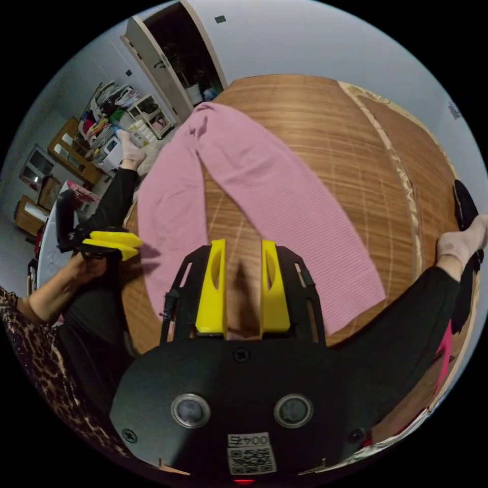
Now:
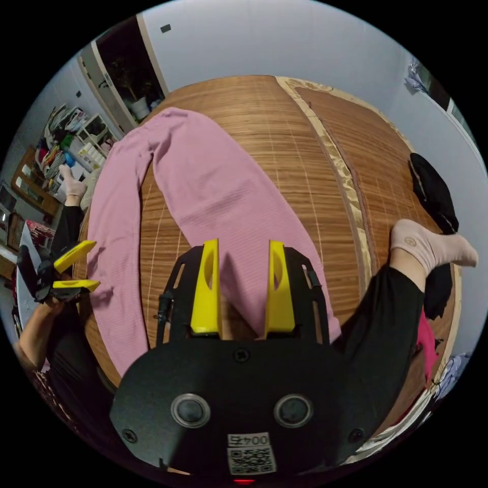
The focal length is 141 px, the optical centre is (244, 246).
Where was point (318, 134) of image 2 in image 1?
[386, 147]
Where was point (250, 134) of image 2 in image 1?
[331, 133]
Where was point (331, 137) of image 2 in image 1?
[396, 151]
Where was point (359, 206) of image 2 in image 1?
[416, 216]
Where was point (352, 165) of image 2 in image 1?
[413, 181]
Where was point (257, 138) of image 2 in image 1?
[338, 138]
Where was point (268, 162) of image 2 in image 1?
[350, 162]
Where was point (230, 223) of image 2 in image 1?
[322, 206]
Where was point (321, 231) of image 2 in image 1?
[391, 230]
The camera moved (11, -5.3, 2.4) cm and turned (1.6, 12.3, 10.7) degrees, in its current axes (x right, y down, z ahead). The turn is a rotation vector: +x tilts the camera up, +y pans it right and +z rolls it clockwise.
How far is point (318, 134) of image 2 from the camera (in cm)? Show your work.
In image 1: (386, 147)
Lens distortion: too large to triangulate
Depth ≈ 31.6 cm
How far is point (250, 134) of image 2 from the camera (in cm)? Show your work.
In image 1: (331, 133)
Lens distortion: too large to triangulate
Depth ≈ 32.8 cm
